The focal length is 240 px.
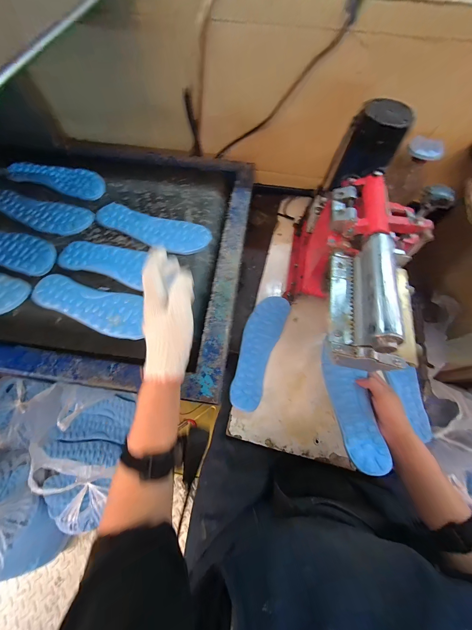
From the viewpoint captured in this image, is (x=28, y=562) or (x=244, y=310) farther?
(x=28, y=562)

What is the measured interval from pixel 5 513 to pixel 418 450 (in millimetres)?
1091

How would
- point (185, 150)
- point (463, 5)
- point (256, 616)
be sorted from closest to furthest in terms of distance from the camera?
1. point (256, 616)
2. point (463, 5)
3. point (185, 150)

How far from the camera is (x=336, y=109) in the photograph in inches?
18.69

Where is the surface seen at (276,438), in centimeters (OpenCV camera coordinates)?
(7.9, 23.9, 45.7)

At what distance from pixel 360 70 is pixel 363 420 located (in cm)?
61.6

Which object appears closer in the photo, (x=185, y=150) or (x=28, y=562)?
(x=185, y=150)

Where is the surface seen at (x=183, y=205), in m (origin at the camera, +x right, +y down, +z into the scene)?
(-0.125, -0.260, 0.557)

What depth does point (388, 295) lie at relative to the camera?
0.298 metres

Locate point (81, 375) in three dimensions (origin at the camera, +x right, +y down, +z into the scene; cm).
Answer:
(-25.8, 10.1, 39.3)

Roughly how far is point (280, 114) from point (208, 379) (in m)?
0.590

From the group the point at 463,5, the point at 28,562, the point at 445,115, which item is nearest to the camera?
the point at 463,5

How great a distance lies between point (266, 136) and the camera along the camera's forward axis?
1.870ft

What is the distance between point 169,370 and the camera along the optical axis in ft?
0.881

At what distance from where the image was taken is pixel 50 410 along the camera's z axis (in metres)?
0.670

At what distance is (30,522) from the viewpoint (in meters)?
0.693

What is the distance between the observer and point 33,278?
0.470 meters

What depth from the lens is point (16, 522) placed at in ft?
2.271

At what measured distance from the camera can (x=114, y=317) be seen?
17.23 inches

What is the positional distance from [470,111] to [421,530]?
748 mm

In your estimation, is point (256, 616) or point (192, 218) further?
point (192, 218)

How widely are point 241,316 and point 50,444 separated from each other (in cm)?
65.9

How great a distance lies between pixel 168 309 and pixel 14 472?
0.933 metres
